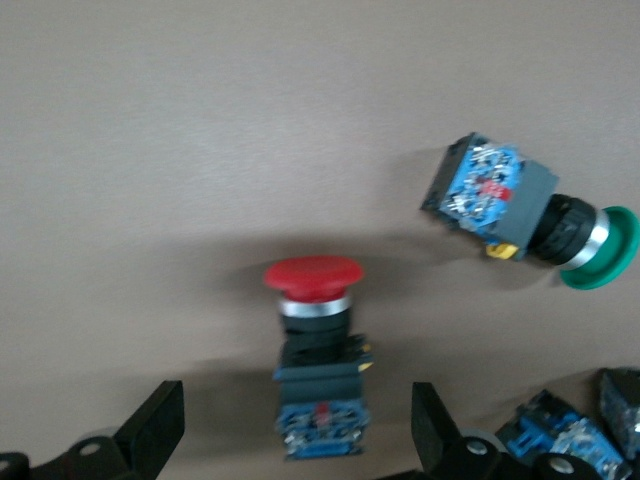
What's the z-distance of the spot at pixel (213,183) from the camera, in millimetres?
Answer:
167 mm
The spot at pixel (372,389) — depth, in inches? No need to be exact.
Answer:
7 in
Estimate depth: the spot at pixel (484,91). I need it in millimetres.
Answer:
170 mm
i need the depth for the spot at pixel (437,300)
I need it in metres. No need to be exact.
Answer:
0.18 m
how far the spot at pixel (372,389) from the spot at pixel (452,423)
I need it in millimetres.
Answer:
67 mm
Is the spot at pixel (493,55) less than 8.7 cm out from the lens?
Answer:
no
